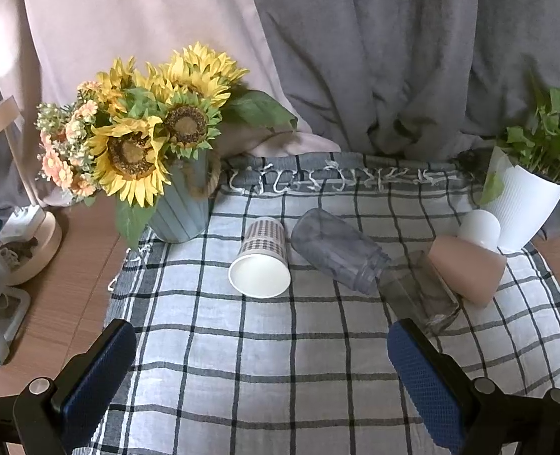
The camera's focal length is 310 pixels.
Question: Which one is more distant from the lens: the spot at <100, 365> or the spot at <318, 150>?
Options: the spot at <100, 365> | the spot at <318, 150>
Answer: the spot at <318, 150>

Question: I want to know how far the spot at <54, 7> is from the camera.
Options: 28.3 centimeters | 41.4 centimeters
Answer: 28.3 centimeters

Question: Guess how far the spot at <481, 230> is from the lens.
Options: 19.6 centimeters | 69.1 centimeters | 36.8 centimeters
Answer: 36.8 centimeters

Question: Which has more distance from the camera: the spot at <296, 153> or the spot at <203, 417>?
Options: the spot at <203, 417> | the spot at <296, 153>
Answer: the spot at <296, 153>

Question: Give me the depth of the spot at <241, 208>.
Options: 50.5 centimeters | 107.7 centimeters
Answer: 50.5 centimeters

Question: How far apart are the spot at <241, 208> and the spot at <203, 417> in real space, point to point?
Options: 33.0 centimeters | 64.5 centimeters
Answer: 33.0 centimeters

